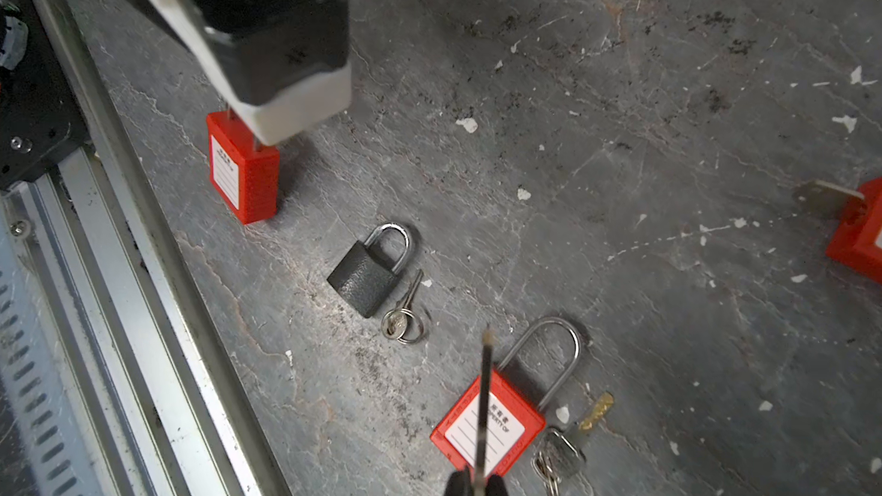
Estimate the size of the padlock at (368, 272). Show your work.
True size ≈ 5.1 cm
Edges: (346, 301), (405, 226)
Size in the image = sqrt((405 - 346)^2 + (301 - 226)^2) = 95 px
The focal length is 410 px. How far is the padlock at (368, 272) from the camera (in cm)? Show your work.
Depth = focal length * true size / size in the image = 410 * 5.1 / 95 = 22.0 cm
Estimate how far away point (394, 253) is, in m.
0.235
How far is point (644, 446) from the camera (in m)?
0.203
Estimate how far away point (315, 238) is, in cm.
24.4
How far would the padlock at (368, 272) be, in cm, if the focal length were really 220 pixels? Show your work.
Depth = focal length * true size / size in the image = 220 * 5.1 / 95 = 11.8 cm
